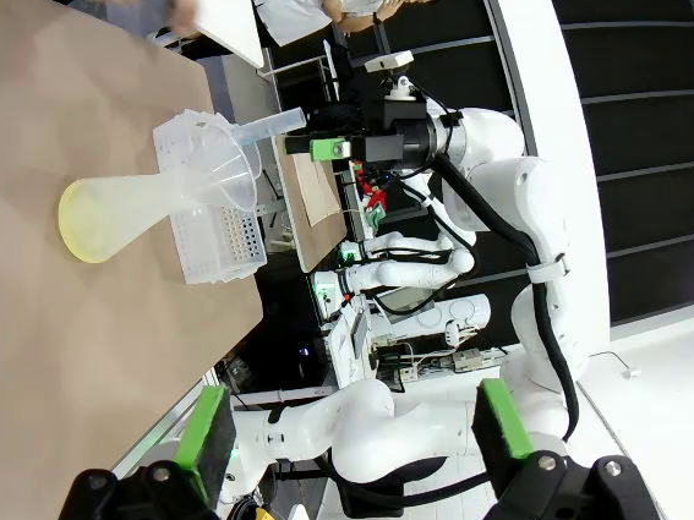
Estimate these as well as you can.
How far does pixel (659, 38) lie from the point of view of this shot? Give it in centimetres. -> 376.1 cm
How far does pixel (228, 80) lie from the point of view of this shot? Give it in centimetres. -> 345.5 cm
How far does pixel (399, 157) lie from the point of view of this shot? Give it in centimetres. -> 50.6 cm
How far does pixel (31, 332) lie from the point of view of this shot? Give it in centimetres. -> 36.4 cm
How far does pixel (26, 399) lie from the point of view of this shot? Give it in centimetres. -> 33.5 cm
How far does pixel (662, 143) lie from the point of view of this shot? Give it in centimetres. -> 400.7 cm
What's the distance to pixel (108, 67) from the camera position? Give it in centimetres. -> 56.0 cm
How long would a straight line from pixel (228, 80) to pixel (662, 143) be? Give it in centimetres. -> 461.8 cm
